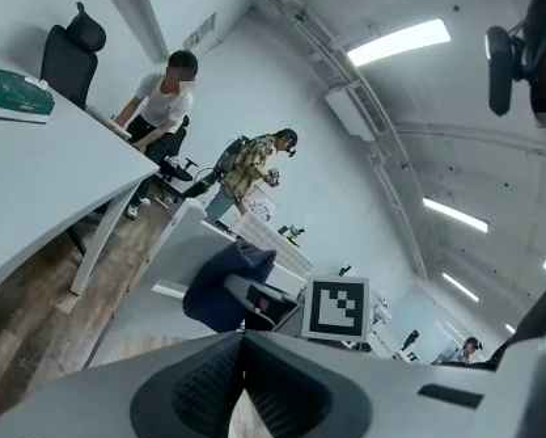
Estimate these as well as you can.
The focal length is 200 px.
Figure out whether the spot at x=314, y=291 or the spot at x=295, y=215 is nearer the camera. Pretty sure it's the spot at x=314, y=291.
Please give distance of the spot at x=400, y=332 from the spot at x=295, y=215. Give it in metres. Straight line: 4.62 meters.
farther from camera: the spot at x=246, y=206 or the spot at x=352, y=260? It's the spot at x=352, y=260.
